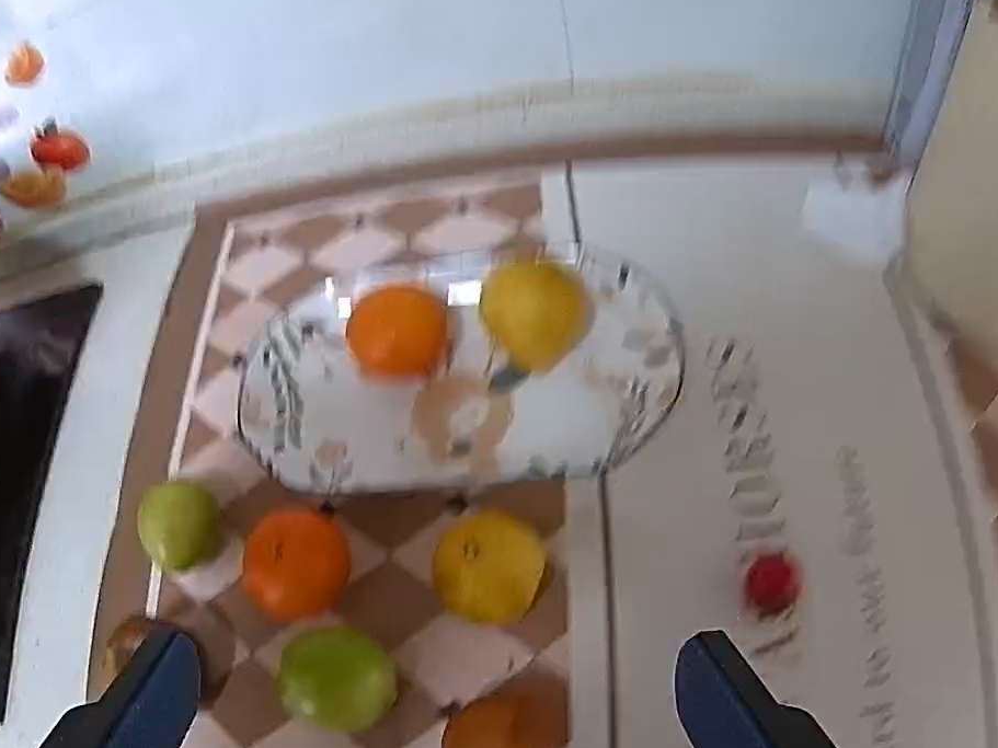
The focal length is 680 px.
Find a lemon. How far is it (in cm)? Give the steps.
Position in the image: (491, 562)
Edge pixels: (467, 619), (509, 514)
Size in pixels = sqrt((509 - 467)^2 + (619 - 514)^2) = 113 px
Actual size ≈ 5.6 cm
Depth = focal length * actual size / size in pixels = 680 * 5.6 / 113 = 33.7 cm
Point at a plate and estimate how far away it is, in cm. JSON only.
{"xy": [327, 428], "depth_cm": 42.6}
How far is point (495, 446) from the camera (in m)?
0.39
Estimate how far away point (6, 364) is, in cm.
55.2
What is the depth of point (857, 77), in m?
0.41
